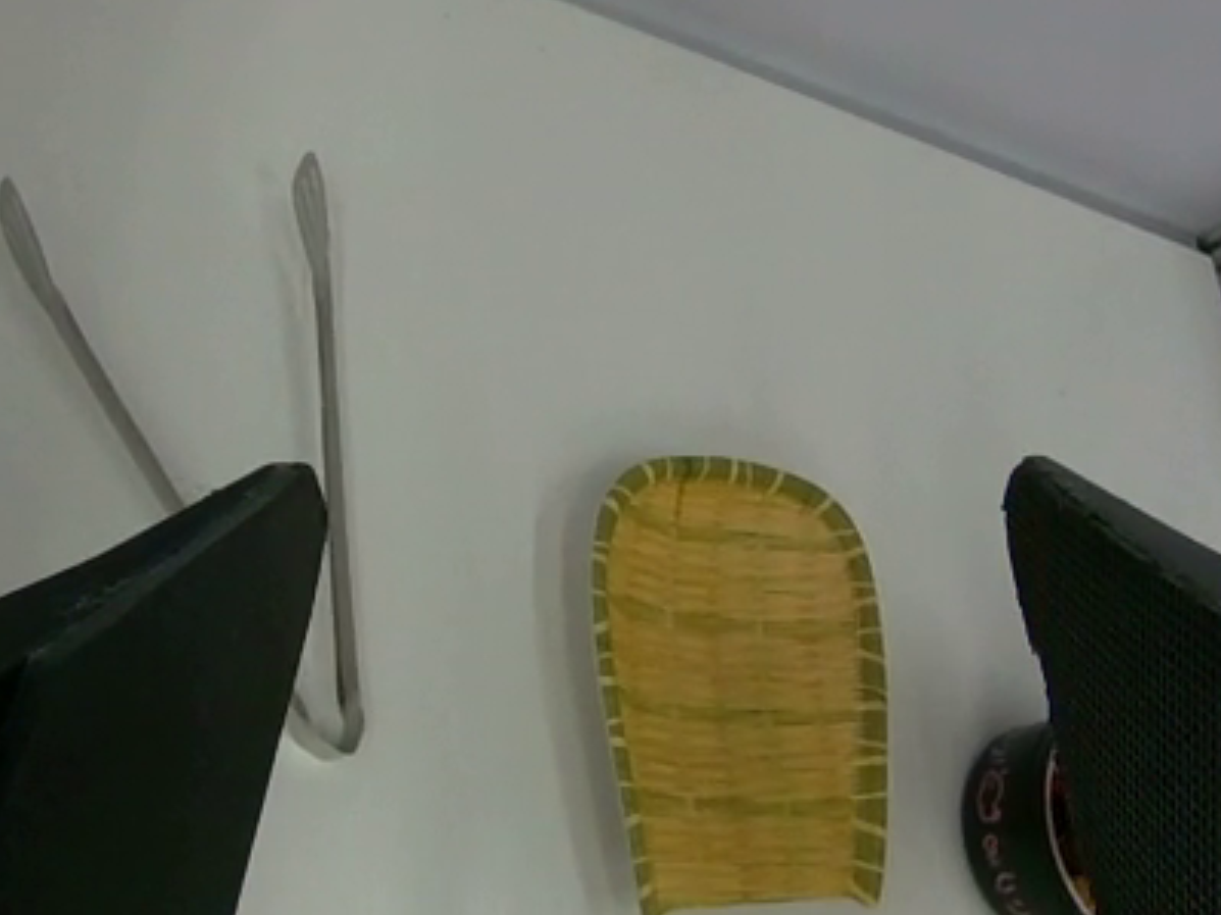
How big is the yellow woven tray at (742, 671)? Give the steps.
Real size ~ 20.8 cm
Edge pixels: (726, 459), (758, 902)
Size in the image = sqrt((758 - 726)**2 + (902 - 459)**2) = 444 px
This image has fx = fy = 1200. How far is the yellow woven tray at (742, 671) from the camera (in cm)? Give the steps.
Depth = focal length * real size / size in the image = 1200 * 20.8 / 444 = 56.2 cm
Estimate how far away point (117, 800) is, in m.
0.096
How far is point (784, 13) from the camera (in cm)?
78.9
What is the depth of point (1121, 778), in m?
0.111
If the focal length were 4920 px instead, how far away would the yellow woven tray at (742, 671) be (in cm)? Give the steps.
Depth = focal length * real size / size in the image = 4920 * 20.8 / 444 = 230.5 cm
